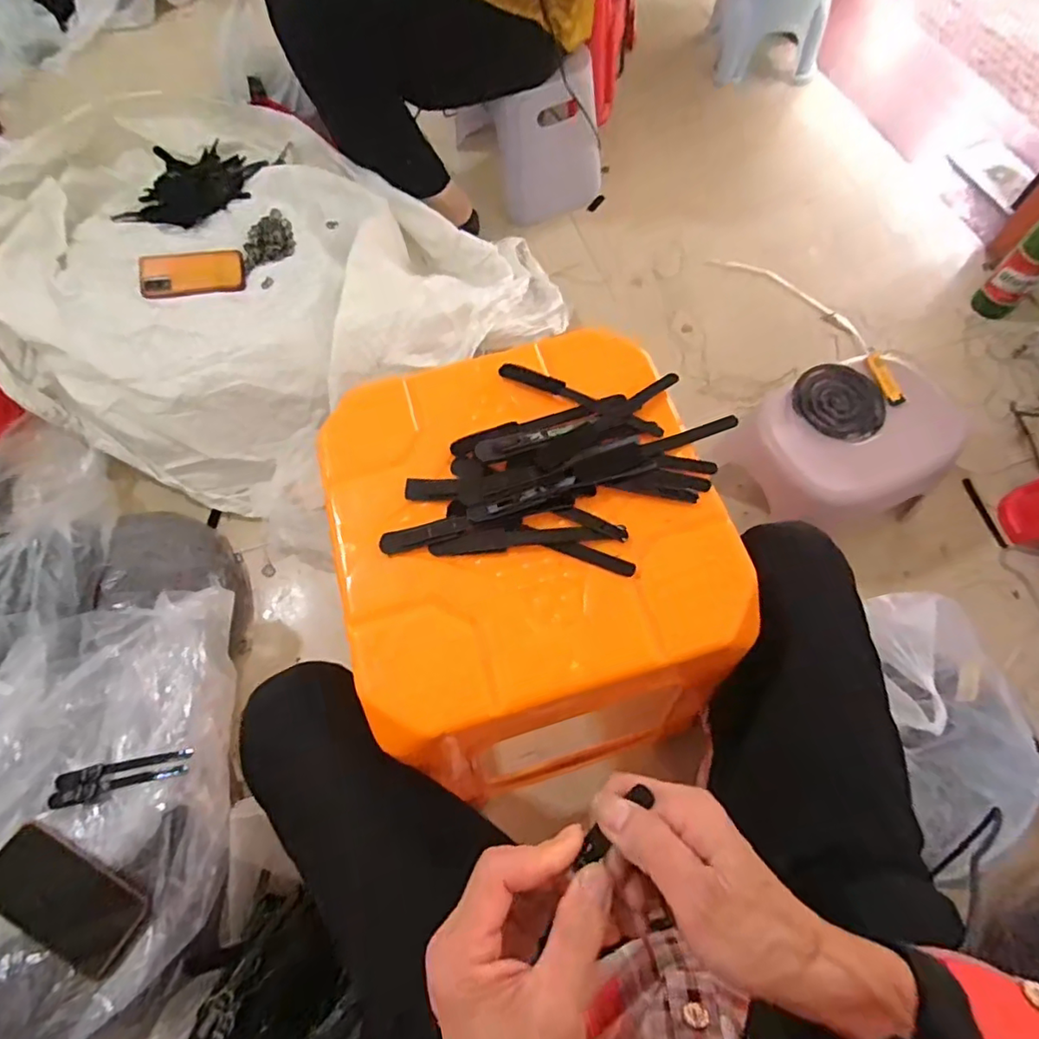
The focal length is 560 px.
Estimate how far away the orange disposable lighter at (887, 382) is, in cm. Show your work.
Edges: (870, 352), (897, 406)
Physical span ≈ 8.4 cm
Apparent span = √((897 − 870)² + (406 − 352)²) = 60 px
Depth = focal length × physical span ÷ apparent span = 560 × 8.4 ÷ 60 = 78.4 cm
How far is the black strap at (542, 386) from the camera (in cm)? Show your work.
Edges: (500, 367), (595, 402)
Physical span ≈ 8.2 cm
Apparent span = √((595 − 500)² + (402 − 367)²) = 101 px
Depth = focal length × physical span ÷ apparent span = 560 × 8.2 ÷ 101 = 45.5 cm
